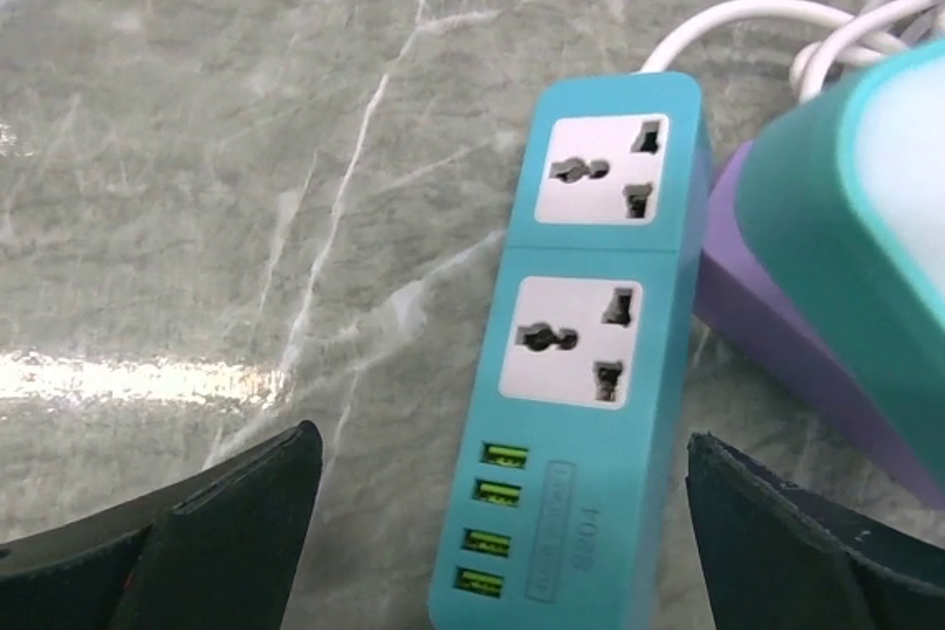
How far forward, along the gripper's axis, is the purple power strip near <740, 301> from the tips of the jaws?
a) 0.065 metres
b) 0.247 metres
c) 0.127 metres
a) 0.065 metres
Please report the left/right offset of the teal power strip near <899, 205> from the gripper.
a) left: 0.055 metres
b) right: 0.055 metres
b) right: 0.055 metres
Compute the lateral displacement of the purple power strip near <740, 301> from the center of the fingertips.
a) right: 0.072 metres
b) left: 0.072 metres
a) right: 0.072 metres
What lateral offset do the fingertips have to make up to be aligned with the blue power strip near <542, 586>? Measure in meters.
Right: 0.010 metres
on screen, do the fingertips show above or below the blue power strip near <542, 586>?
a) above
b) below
a) above
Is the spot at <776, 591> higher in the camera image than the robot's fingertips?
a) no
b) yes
a) no
